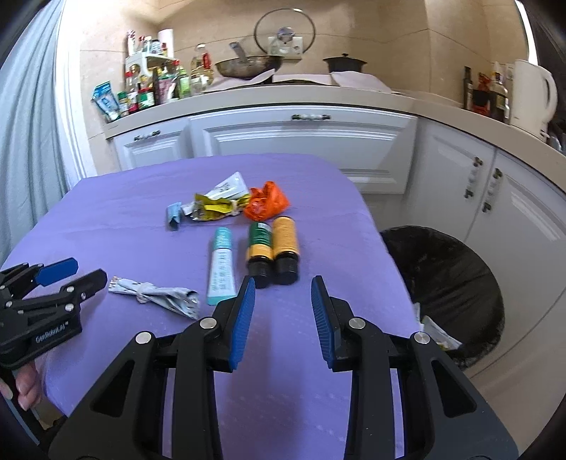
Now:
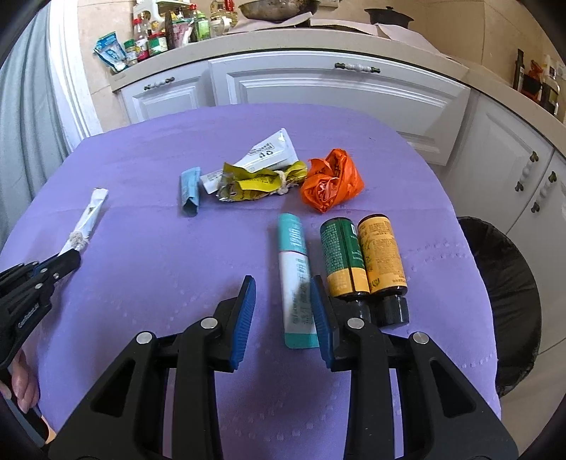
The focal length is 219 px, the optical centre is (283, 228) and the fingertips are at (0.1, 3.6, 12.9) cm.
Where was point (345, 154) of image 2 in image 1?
[273, 184]
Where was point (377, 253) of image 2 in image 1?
[277, 236]
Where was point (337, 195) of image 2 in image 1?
[266, 210]
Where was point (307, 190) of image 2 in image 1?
[246, 208]
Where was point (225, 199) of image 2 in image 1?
[197, 219]
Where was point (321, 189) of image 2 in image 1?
[254, 206]
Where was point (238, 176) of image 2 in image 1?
[204, 202]
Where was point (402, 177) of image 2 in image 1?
[328, 196]
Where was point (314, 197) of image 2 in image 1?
[251, 212]
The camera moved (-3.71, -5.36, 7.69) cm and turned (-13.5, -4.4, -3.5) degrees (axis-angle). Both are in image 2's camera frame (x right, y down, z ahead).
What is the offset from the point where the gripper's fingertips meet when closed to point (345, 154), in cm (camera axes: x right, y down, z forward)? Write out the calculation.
Match in image 1: (273, 184)
Lens distortion: too large to triangulate
Depth ≈ 16.1 cm
Right of the camera ≈ 4.9 cm
Down from the camera ≈ -5.8 cm
From the fingertips = (right, down, depth) - fingertips = (4.9, -5.8, 16.1) - (0.1, 3.6, 12.9) = (4.8, -9.4, 3.2) cm
Between the fingers? no
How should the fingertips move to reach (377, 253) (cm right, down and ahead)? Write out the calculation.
Match in image 1: (277, 236)
Lens distortion: too large to triangulate
Depth ≈ 11.8 cm
Right of the camera ≈ 5.5 cm
Down from the camera ≈ 1.5 cm
From the fingertips = (right, down, depth) - fingertips = (5.5, 1.5, 11.8) - (0.1, 3.6, 12.9) = (5.4, -2.1, -1.1) cm
Between the fingers? no
